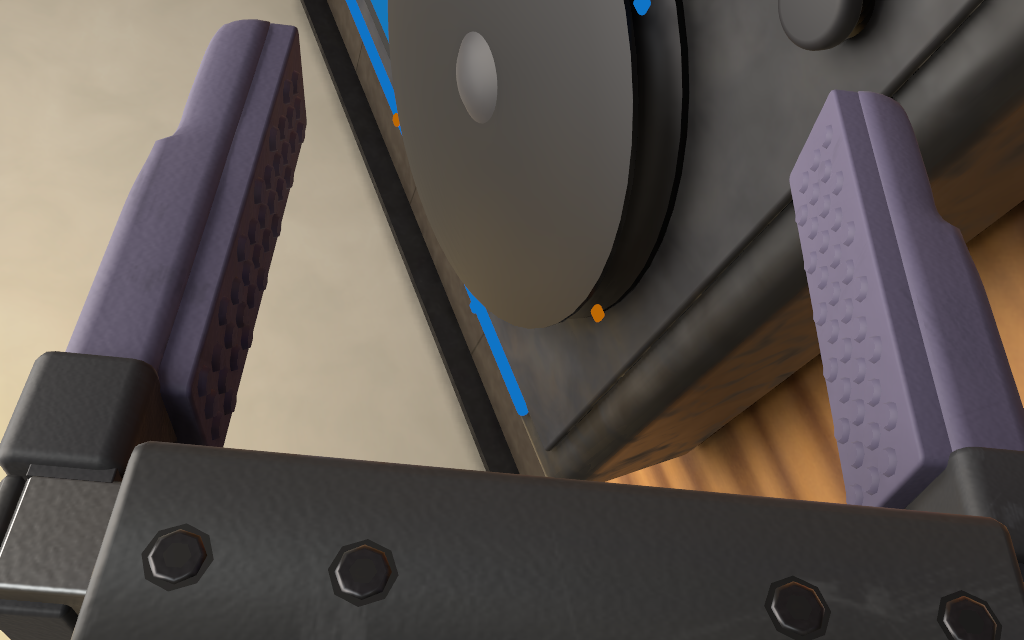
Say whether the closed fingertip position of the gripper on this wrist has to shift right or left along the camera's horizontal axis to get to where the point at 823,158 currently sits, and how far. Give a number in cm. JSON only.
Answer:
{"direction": "right", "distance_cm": 3.4}

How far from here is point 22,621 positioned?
0.243ft

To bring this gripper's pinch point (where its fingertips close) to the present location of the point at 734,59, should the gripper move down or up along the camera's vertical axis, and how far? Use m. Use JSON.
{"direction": "up", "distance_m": 0.081}

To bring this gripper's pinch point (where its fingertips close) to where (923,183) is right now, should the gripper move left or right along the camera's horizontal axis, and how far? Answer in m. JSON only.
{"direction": "right", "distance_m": 0.043}

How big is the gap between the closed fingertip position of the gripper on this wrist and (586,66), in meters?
0.32

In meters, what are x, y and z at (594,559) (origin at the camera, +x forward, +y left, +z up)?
(0.069, -0.006, -0.018)

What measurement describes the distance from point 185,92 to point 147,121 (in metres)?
0.18

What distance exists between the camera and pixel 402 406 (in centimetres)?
296.5

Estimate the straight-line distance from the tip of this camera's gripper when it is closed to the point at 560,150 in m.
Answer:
0.35

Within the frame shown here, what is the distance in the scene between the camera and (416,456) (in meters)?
2.90

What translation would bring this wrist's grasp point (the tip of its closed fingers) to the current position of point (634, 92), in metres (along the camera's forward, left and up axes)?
(0.284, -0.047, 0.071)

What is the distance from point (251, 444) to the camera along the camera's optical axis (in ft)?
9.08

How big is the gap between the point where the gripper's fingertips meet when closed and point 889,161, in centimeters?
4.3

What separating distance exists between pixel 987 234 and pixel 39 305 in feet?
9.28

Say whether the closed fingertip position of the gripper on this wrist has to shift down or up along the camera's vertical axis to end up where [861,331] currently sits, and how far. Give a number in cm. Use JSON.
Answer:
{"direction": "down", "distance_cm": 3.0}

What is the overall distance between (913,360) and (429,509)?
2.19 inches

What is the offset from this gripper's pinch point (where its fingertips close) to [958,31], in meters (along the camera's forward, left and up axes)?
(0.180, -0.140, 0.065)

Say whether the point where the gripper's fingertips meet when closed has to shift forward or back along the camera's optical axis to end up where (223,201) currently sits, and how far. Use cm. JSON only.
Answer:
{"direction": "back", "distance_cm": 2.8}

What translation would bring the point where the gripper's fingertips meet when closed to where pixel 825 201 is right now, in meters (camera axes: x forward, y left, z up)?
(-0.008, -0.033, -0.014)

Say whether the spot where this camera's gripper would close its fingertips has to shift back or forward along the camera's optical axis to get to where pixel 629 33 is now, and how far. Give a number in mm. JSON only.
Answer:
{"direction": "forward", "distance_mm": 278}
